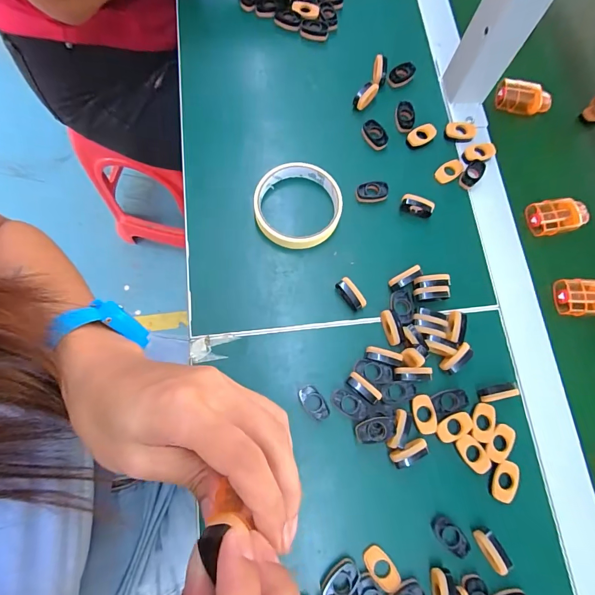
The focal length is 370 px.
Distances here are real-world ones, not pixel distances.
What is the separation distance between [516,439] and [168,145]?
2.032ft

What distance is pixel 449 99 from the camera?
0.42 metres

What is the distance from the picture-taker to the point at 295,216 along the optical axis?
38.2 centimetres

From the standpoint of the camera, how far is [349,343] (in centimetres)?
34.4

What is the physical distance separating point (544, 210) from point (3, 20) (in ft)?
2.41

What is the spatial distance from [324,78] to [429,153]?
5.98 inches

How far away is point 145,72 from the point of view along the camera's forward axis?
0.56 meters

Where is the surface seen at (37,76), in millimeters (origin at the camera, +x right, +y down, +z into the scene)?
(-381, -324, 541)

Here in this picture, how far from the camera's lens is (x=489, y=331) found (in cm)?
35.2

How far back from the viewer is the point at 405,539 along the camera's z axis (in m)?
0.30

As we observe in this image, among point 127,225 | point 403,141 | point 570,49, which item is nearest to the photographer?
point 403,141

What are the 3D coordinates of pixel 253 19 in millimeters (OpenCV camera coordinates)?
(-52, -335, 445)

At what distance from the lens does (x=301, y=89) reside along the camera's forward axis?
1.408 feet

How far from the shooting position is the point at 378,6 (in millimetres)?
437

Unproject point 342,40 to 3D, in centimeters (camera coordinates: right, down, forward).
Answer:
(5.4, -30.3, 43.6)

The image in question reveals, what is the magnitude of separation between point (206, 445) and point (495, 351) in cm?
29.1

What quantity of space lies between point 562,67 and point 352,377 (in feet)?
2.68

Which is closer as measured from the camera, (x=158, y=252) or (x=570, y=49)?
(x=570, y=49)

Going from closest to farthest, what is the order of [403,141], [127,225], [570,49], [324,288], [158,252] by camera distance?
1. [324,288]
2. [403,141]
3. [570,49]
4. [127,225]
5. [158,252]

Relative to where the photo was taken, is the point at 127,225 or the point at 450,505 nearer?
the point at 450,505

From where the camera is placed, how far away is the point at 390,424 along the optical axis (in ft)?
1.02

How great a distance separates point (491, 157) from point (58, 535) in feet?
1.58

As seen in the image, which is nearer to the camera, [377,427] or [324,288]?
[377,427]
